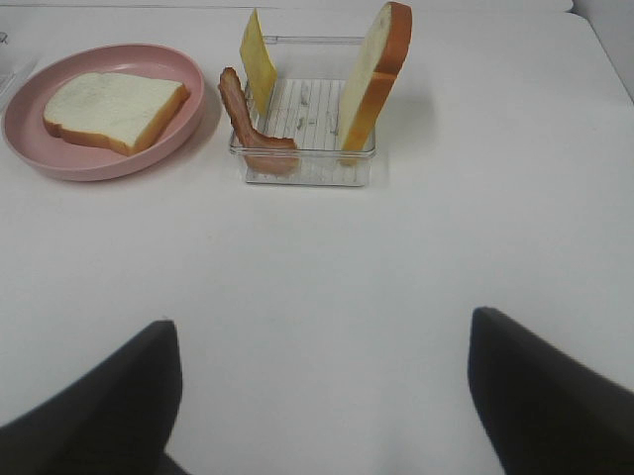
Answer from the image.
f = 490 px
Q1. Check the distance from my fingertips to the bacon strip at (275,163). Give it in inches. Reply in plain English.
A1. My estimate: 13.6 in.

